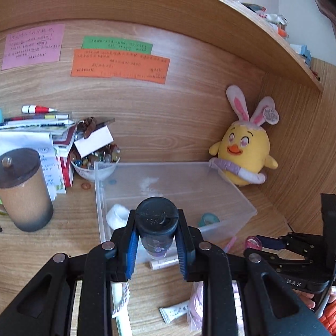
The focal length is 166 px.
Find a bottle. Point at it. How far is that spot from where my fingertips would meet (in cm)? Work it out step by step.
Where the fingertips would meet: pixel (157, 216), depth ≈ 13.1 cm
Bottle: pixel (156, 223), depth ≈ 10.2 cm
Forward = object depth − fingertip depth = 10.2 − 13.1 = -2.9 cm
Right of the fingertips ≈ 0.0 cm
Down from the fingertips ≈ -0.3 cm
Total distance = √(forward² + right² + down²) = √((-2.9)² + 0.0² + (-0.3)²) = 2.9 cm
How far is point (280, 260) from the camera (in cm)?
14.8
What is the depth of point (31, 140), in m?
0.190
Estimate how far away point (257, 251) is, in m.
0.183
